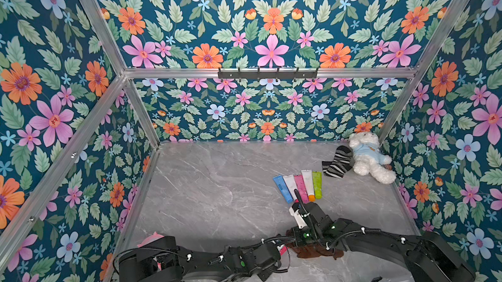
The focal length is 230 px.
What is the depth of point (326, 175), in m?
1.083
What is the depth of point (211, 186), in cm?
105.8
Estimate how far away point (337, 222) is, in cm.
68.1
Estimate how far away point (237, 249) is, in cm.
66.7
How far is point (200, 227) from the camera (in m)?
0.936
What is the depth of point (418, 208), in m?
0.979
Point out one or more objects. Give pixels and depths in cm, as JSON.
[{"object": "green Curaprox toothpaste tube", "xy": [317, 175], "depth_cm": 108.0}, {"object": "white teddy bear", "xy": [369, 160], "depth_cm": 104.4}, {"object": "striped black white sock", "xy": [343, 160], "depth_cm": 111.9}]
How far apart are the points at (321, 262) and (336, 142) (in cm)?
65.8
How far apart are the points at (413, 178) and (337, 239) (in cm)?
63.5
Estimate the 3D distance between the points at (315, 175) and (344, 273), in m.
0.425
